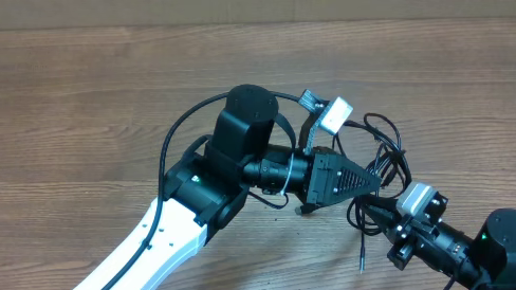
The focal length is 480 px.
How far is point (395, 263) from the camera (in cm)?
65.2
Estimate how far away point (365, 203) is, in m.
0.664
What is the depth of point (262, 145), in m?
0.535
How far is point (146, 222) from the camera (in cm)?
48.5
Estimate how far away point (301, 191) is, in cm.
58.2
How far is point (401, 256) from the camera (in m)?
0.609
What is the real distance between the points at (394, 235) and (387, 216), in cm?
2.8
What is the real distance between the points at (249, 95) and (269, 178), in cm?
10.4
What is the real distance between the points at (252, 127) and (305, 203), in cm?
11.9
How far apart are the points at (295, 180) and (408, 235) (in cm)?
19.9
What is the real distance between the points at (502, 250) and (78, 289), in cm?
43.6
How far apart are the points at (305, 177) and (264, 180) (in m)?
0.048
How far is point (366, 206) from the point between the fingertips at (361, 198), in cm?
2.1
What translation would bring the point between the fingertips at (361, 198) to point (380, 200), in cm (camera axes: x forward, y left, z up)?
-2.7, -2.0, -0.2
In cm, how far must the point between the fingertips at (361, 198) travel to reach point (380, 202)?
3.5
